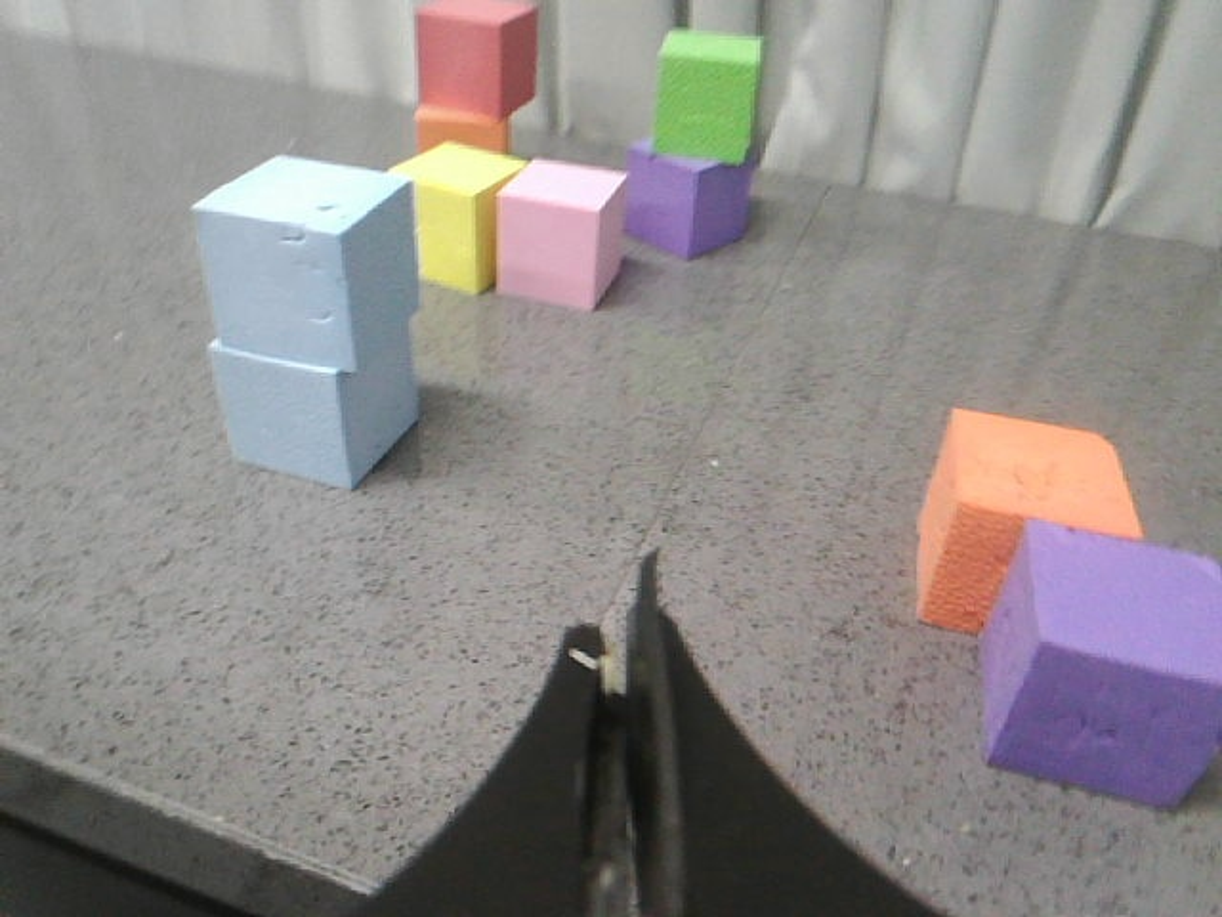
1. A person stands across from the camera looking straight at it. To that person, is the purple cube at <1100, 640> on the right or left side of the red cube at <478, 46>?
left
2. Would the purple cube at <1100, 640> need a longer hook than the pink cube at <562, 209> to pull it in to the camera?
no
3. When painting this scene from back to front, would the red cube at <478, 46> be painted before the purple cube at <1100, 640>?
yes
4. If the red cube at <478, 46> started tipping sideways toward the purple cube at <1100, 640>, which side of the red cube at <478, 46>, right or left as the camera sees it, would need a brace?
right
